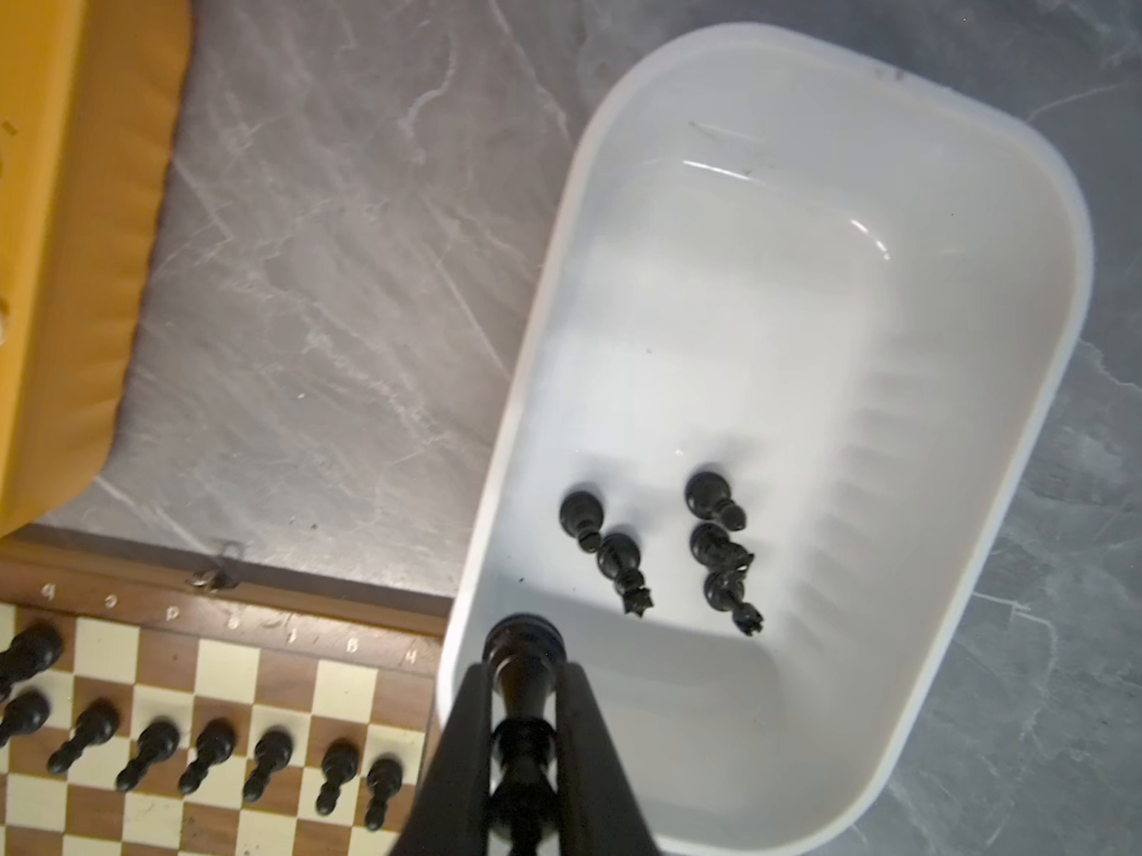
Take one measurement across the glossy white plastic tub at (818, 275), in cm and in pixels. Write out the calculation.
Physical size ≈ 16.4 cm
Edges: (520, 356), (991, 542)
Apparent size = sqrt((991 - 520)^2 + (542 - 356)^2) = 506 px
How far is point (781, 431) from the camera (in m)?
0.221
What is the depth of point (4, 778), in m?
0.221
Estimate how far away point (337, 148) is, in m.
0.199
